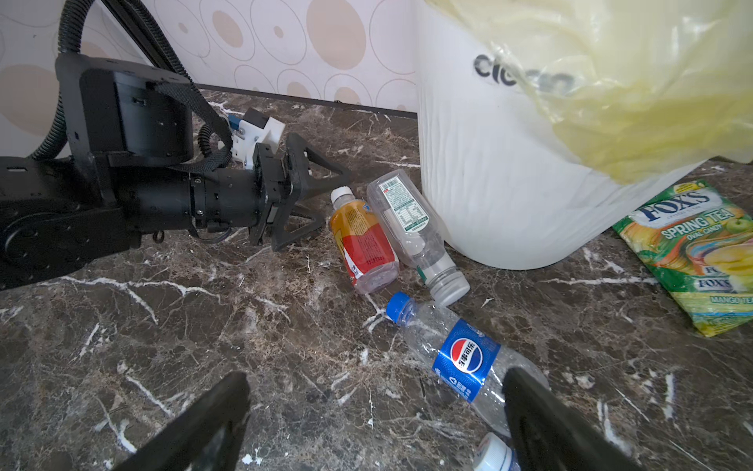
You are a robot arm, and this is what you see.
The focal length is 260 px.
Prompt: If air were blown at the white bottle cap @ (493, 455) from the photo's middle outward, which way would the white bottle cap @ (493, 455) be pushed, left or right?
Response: Right

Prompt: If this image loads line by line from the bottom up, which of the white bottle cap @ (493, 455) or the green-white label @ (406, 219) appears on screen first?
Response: The white bottle cap

